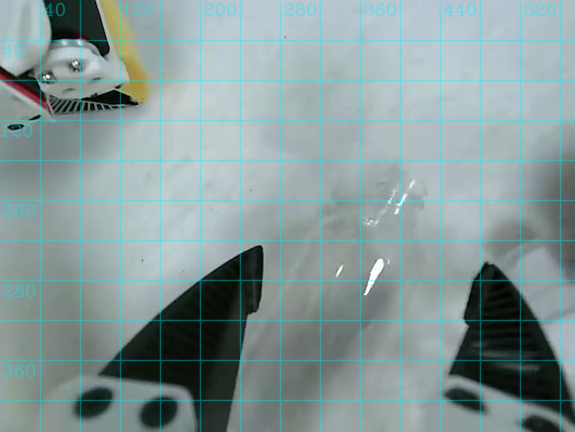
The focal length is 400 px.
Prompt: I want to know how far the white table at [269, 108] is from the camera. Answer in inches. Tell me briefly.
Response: Estimated at 8.4 in.

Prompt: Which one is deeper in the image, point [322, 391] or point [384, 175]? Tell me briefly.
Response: It's point [384, 175].

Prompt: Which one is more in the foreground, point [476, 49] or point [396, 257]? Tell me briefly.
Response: Looks like point [396, 257].

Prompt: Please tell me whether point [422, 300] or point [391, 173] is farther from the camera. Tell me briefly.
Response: Point [391, 173], I'd say.

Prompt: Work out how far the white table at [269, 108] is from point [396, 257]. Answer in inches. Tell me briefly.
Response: That's roughly 4.1 in.

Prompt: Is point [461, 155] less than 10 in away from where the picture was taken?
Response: yes

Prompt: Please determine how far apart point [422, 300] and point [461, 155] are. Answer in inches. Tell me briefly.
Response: The distance is about 2.6 in.

